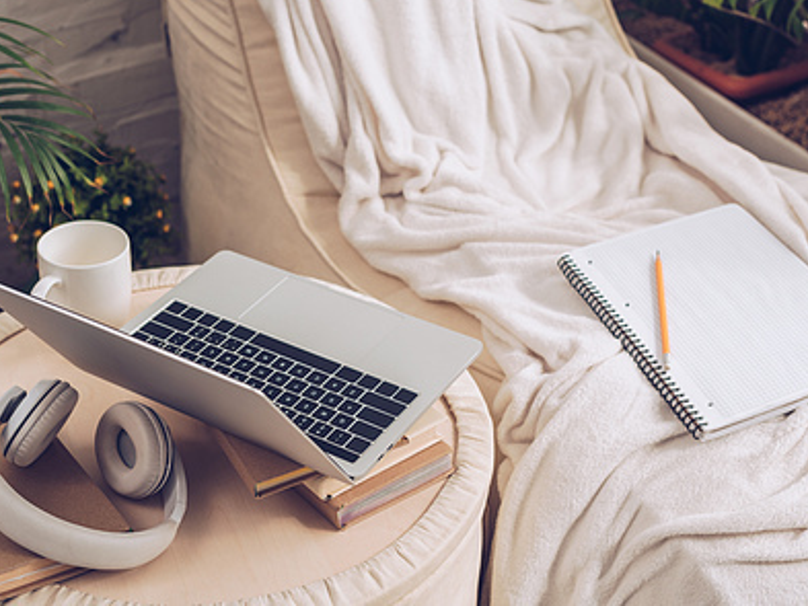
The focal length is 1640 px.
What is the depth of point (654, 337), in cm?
135.4
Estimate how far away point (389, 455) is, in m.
1.136
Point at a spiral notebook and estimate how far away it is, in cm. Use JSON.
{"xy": [724, 317], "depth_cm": 138.3}
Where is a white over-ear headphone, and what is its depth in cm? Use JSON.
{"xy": [118, 461], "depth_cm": 112.5}
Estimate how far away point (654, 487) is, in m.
1.259
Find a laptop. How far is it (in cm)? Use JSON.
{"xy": [264, 358], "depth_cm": 119.9}
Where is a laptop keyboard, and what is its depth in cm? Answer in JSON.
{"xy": [284, 376], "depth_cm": 118.1}
